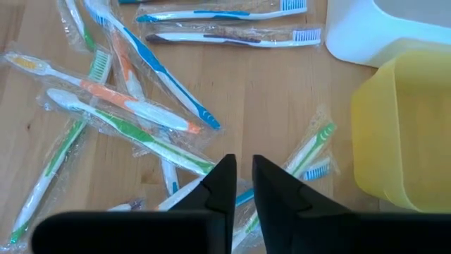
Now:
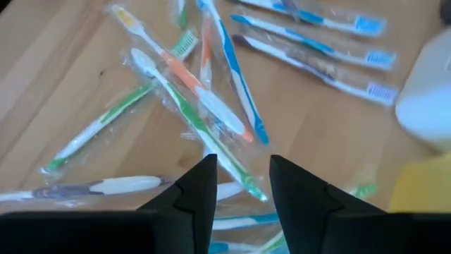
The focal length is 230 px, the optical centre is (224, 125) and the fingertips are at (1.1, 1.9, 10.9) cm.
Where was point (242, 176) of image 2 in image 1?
[203, 168]
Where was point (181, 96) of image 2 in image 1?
[115, 117]
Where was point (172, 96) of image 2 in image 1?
[106, 121]
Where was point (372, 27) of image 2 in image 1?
out of view
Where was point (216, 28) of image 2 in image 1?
[125, 37]
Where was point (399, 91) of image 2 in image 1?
[323, 27]
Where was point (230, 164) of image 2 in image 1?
[186, 161]
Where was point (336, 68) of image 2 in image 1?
[256, 29]
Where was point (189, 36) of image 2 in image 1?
[101, 56]
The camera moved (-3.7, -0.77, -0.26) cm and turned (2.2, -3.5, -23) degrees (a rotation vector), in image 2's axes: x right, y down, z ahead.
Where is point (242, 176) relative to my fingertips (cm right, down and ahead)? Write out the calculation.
In image 1: (203, 168)
Lens distortion: small
With the camera's turn undone = (203, 168) rotated by (-2.2, 3.5, 23) degrees = (200, 168)
Shift in x = 200 − 242 = -42 px
Pixels from centre = 200 − 224 = -24 px
Depth = (focal length × move right − pixels from centre × move ahead) / shift = (230 × (-3.7) − (-24) × (-0.26)) / (-42) = (-851 − 6.24) / (-42) = -857.24 / (-42) = 20.4 cm
Right of the camera = (x − centre x) × depth / focal length = (242 − 224) × 20.4 / 230 = 1.6 cm
Down from the camera = (y − centre y) × depth / focal length = (176 − 125) × 20.4 / 230 = 4.5 cm
Offset = (right, down, depth) − fingertips = (1.6, 4.5, 20.4) − (1.1, 1.9, 10.9) = (0.5, 2.6, 9.5) cm
Between the fingers? no
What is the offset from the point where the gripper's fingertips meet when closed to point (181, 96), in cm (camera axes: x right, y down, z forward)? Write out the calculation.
In image 1: (115, 117)
Lens distortion: small
With the camera's turn undone = (115, 117) rotated by (-2.2, 3.5, 23) degrees = (141, 88)
Shift in x = 141 − 181 = -40 px
Pixels from centre = 141 − 224 = -83 px
Depth = (focal length × move right − pixels from centre × move ahead) / shift = (230 × (-3.7) − (-83) × (-0.26)) / (-40) = (-851 − 21.58) / (-40) = -872.58 / (-40) = 21.8 cm
Right of the camera = (x − centre x) × depth / focal length = (181 − 224) × 21.8 / 230 = -4.1 cm
Down from the camera = (y − centre y) × depth / focal length = (96 − 125) × 21.8 / 230 = -2.7 cm
Offset = (right, down, depth) − fingertips = (-4.1, -2.7, 21.8) − (1.1, 1.9, 10.9) = (-5.2, -4.6, 10.9) cm
Between the fingers? no
